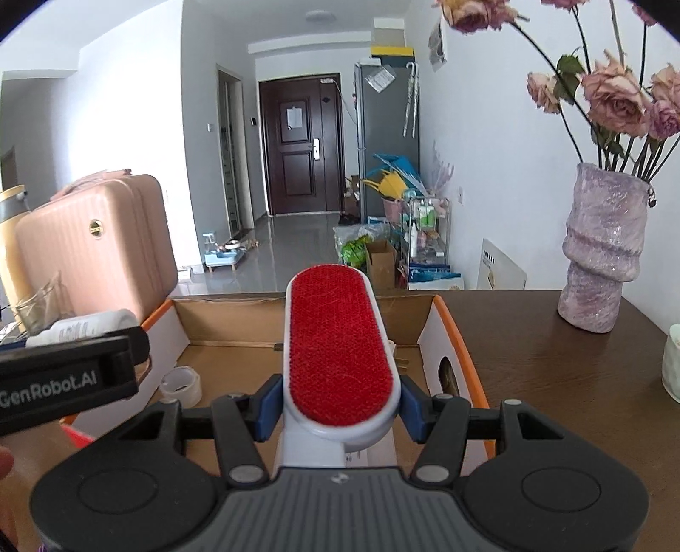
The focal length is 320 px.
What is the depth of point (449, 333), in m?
0.285
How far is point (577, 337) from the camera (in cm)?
36.4
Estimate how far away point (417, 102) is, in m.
2.335
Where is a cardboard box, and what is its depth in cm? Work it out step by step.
Location: (381, 255)
Edge pixels: (367, 265), (395, 264)
Apparent span = √((395 − 367)² + (265 − 264)²) = 28 px
True span ≈ 19.2 cm
Depth = focal length × true span ÷ apparent span = 320 × 19.2 ÷ 28 = 219.4 cm
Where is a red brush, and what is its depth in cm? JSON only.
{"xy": [341, 376], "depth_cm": 12.6}
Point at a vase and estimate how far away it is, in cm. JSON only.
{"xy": [603, 244], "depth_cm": 30.7}
